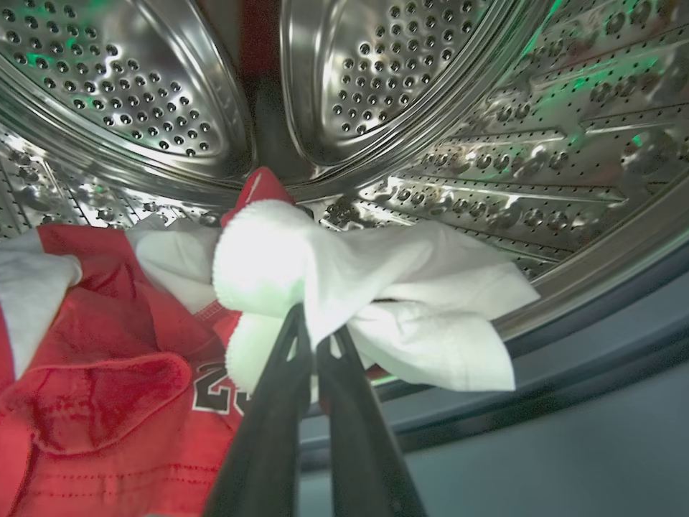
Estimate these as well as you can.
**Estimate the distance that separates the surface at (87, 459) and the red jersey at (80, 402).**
About 2.0 cm, straight-line.

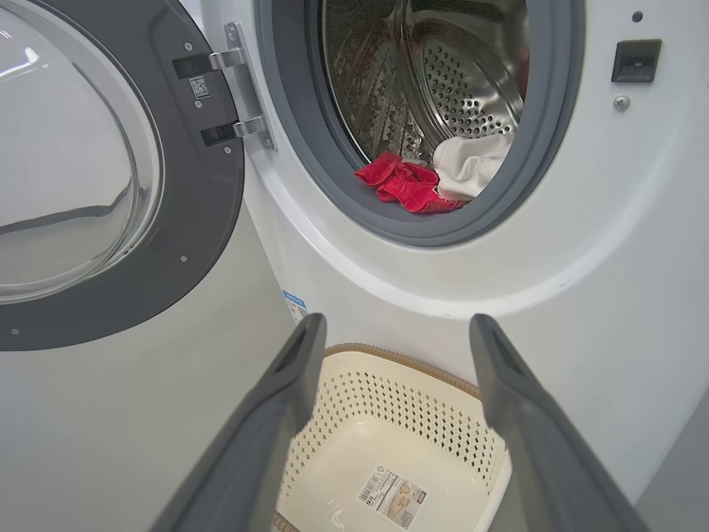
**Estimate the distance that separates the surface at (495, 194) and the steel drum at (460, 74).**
About 36.5 cm, straight-line.

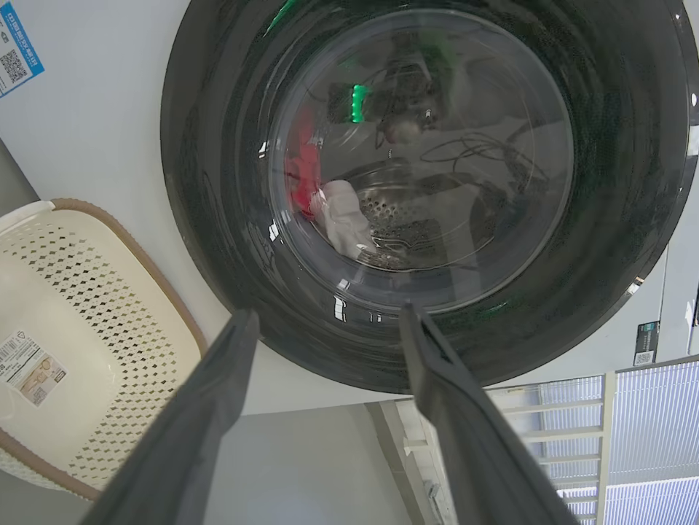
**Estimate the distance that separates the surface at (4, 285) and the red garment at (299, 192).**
About 33.4 cm, straight-line.

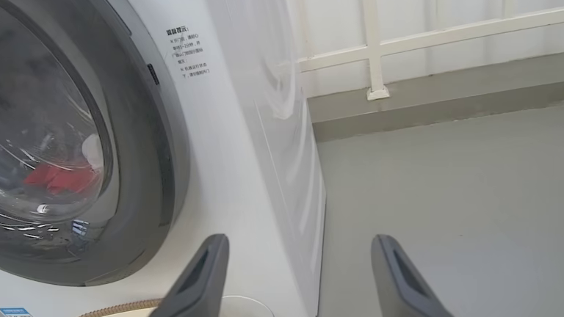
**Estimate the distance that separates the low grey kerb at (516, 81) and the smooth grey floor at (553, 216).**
About 48.7 cm, straight-line.

